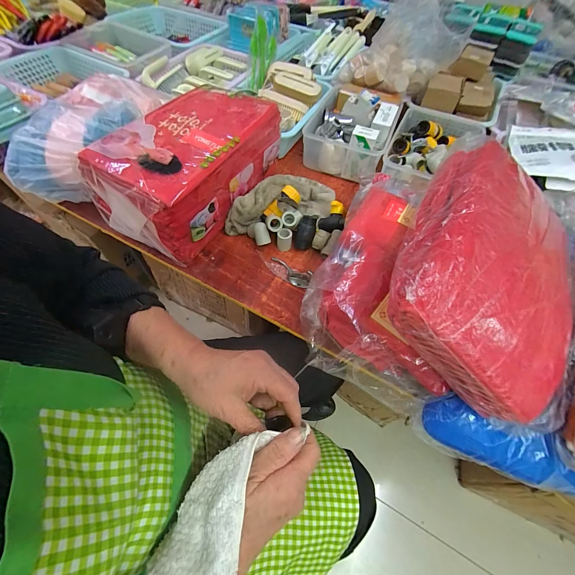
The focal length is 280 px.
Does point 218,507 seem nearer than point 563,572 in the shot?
Yes

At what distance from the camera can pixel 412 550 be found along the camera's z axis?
0.675 meters

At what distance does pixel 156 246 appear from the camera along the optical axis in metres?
0.473

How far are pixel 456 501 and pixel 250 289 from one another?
2.615 ft

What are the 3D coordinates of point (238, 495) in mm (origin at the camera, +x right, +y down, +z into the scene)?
(-39, 162, 215)

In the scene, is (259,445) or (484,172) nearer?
(259,445)

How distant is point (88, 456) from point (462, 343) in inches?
11.94

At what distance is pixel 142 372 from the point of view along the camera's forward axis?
0.987 ft

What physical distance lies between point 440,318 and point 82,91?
0.788m

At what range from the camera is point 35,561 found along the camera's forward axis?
128 millimetres

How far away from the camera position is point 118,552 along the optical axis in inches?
6.72

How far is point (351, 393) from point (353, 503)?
0.407 meters

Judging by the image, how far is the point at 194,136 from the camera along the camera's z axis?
0.463 m

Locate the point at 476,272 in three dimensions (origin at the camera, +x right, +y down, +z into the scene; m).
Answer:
(0.178, -0.014, 0.260)

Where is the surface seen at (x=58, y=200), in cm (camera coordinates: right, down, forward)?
(-45.0, -17.1, 54.1)

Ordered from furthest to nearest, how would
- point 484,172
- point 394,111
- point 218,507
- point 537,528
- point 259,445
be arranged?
point 537,528 → point 394,111 → point 484,172 → point 259,445 → point 218,507

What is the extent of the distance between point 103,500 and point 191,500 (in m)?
0.081

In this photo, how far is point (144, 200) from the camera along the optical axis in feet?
1.273

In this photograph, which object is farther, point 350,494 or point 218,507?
point 350,494

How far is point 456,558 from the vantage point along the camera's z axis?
66.0 cm

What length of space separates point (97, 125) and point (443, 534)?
1.172m

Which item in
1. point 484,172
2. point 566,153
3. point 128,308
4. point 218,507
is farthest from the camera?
point 566,153

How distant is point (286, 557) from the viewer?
31.8 cm
